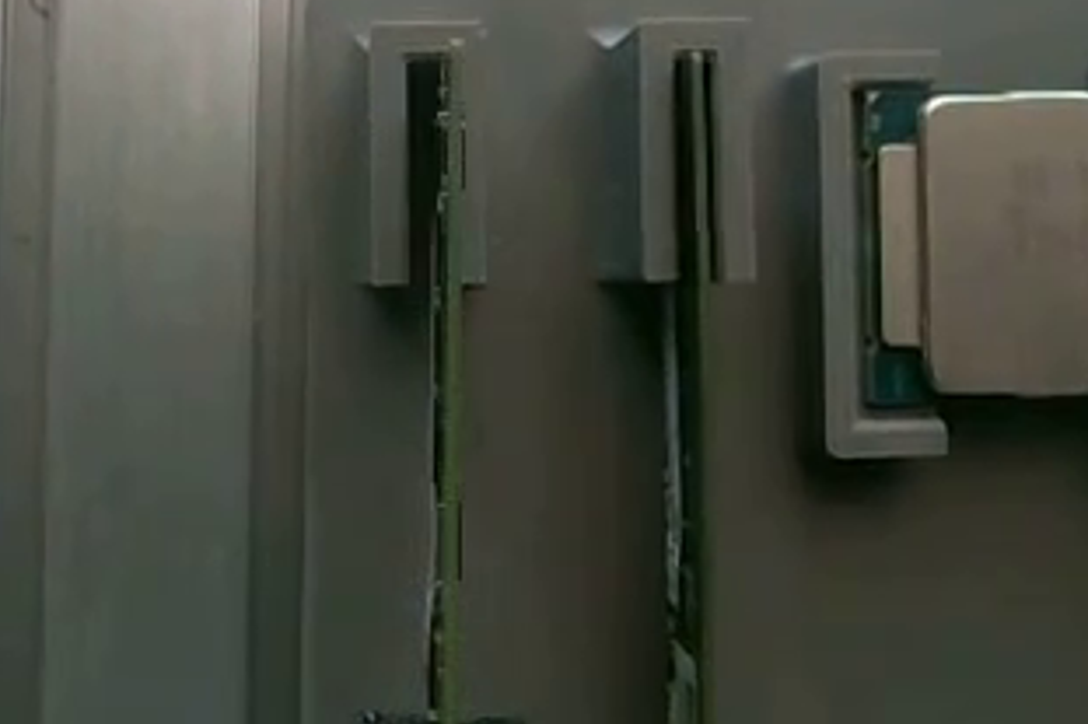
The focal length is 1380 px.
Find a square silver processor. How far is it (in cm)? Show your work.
Location: (1054, 285)
Opposite edges: (1054, 96), (1054, 396)
Apparent span = 396 - 96 = 300 px
True span ≈ 4.2 cm
Distance from the camera = focal length × true span / apparent span = 1380 × 4.2 / 300 = 19.3 cm
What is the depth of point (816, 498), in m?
0.205
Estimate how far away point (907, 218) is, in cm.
19.5
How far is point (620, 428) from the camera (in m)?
0.205
